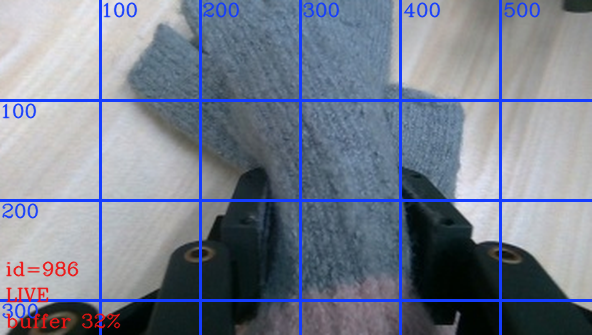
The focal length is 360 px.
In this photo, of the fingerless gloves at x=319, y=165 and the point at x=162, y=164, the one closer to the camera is the fingerless gloves at x=319, y=165.
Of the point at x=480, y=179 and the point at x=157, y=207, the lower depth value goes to the point at x=157, y=207.
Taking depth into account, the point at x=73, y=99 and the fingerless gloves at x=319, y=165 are 88 mm apart.
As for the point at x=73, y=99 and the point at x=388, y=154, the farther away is the point at x=73, y=99.
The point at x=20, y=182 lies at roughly 105 mm from the camera.
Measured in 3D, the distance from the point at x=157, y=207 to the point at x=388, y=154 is 70 mm.
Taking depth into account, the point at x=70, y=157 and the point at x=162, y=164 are 27 mm apart.
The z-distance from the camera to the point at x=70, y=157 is 110 mm.
